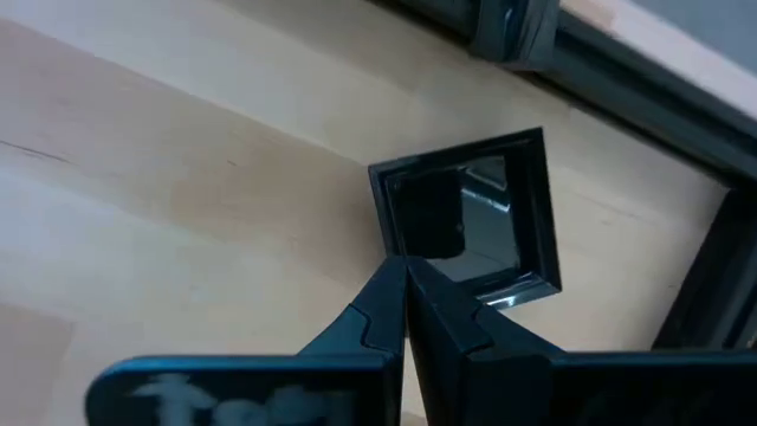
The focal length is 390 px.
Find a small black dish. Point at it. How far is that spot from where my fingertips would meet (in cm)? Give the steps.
Where the fingertips would meet: at (414, 276), depth ~ 10.9 cm
Small black dish: at (461, 195), depth ~ 14.4 cm
Forward = object depth - fingertip depth = 14.4 - 10.9 = 3.5 cm
Right of the fingertips ~ 2.1 cm
Down from the fingertips ~ -2.4 cm
Straight-line distance = sqrt(forward**2 + right**2 + down**2) = sqrt(3.5**2 + 2.1**2 + (-2.4)**2) = 4.7 cm
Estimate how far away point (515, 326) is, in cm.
6.7
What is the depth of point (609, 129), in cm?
15.2
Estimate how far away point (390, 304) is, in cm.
7.5
